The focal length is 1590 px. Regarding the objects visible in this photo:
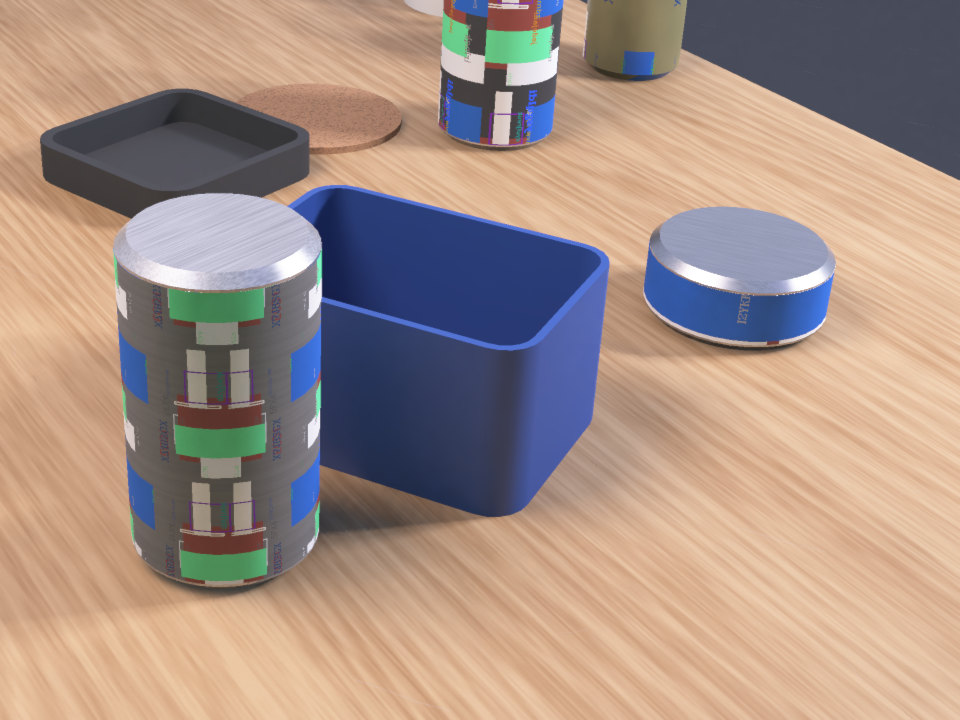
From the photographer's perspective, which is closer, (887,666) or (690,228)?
(887,666)

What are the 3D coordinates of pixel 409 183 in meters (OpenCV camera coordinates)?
(-0.038, -0.094, 0.847)

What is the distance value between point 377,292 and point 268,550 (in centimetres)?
17.3

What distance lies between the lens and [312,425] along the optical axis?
53.4 cm

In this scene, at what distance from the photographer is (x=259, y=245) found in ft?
1.646

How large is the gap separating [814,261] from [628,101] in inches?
11.34

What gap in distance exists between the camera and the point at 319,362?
20.92 inches

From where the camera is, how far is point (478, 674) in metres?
0.516

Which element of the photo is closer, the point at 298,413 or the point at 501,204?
the point at 298,413

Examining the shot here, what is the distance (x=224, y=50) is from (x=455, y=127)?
0.200m

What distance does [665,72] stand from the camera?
1.003m

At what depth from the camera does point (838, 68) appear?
2.887 meters

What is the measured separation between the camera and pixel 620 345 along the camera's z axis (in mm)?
709

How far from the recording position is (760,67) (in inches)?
112.86

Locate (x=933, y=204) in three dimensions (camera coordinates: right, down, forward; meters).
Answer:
(0.246, -0.085, 0.864)

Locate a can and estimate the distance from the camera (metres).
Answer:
(221, 386), 0.500 metres

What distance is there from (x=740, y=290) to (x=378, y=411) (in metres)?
0.190

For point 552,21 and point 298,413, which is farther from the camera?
point 552,21
